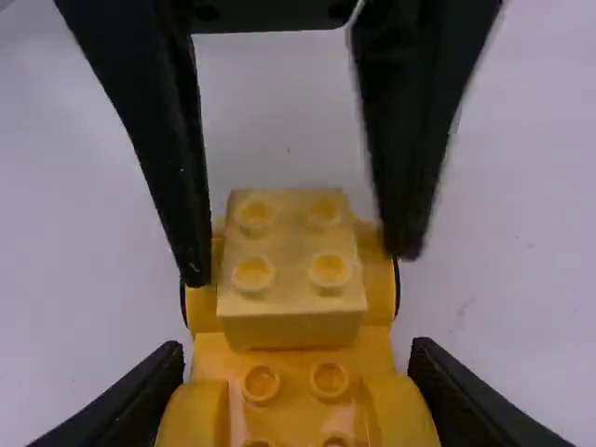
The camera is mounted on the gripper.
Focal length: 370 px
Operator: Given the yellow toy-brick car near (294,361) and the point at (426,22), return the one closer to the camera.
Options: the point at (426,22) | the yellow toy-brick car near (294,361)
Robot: the point at (426,22)
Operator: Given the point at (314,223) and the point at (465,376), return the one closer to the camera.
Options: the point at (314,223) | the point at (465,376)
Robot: the point at (465,376)
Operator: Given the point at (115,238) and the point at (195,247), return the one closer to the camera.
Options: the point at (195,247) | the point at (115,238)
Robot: the point at (195,247)
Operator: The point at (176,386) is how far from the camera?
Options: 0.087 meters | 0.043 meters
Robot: 0.087 meters
